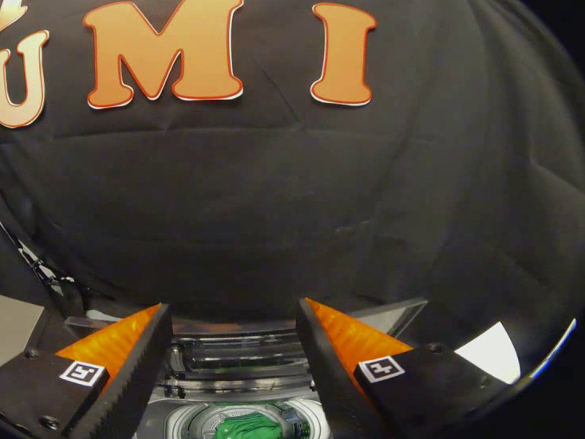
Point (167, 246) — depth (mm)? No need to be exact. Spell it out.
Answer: Seven hundred fifty-five millimetres.
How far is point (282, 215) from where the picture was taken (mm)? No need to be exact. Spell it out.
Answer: Seven hundred forty-six millimetres.
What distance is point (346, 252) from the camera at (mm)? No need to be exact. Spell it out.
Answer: Eight hundred eighty-six millimetres.
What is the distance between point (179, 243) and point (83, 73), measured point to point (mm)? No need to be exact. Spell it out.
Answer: Six hundred forty-two millimetres.
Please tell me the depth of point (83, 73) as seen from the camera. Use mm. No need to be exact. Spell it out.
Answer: Three hundred eighty-two millimetres.
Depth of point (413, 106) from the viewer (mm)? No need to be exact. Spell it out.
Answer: Six hundred thirteen millimetres.
